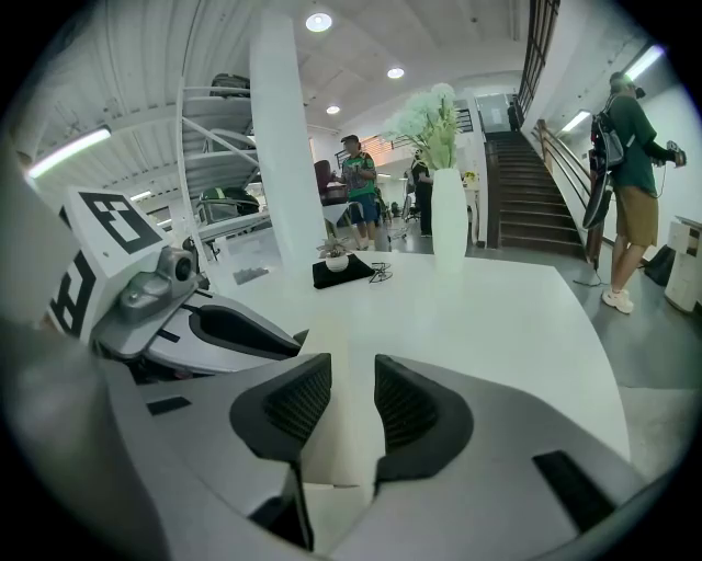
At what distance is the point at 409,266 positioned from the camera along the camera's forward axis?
0.405m

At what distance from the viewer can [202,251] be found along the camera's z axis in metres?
0.711

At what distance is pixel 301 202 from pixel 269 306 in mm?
745

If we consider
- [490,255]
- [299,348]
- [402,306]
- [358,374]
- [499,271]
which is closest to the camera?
[299,348]

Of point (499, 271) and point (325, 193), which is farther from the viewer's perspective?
point (325, 193)

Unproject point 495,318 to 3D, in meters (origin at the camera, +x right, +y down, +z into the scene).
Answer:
(0.194, 0.058, 0.185)

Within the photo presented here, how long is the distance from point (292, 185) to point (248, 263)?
26.37 inches

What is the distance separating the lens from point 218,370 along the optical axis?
67 millimetres

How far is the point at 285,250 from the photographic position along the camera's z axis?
0.964m

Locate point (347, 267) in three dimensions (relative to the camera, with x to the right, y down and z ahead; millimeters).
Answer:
(-20, -23, 457)

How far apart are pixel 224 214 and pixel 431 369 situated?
1174 mm

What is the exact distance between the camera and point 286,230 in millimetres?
873

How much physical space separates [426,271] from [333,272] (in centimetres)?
23.4

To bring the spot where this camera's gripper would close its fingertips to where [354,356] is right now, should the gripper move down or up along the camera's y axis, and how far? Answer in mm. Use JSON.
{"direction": "down", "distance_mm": 41}

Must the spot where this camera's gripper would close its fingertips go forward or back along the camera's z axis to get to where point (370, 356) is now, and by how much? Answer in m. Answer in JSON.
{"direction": "forward", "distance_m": 0.071}

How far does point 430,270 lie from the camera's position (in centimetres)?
36.7

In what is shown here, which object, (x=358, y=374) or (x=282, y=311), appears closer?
(x=358, y=374)

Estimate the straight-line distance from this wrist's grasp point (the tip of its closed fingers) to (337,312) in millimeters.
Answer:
170

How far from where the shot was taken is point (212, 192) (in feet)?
2.445

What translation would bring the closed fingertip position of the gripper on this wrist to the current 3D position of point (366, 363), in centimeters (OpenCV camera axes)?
(2.1, 4.3, 6.3)

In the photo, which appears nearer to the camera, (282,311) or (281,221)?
(282,311)

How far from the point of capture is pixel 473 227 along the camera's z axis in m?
2.008

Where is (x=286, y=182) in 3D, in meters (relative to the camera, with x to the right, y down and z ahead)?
(-0.371, -0.517, 0.806)

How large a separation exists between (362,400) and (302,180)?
3.383 ft

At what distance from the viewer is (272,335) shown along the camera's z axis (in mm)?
123

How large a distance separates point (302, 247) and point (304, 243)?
0.078 feet

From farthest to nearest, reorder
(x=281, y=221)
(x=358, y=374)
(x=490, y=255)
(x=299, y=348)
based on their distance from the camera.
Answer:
(x=490, y=255) → (x=281, y=221) → (x=358, y=374) → (x=299, y=348)
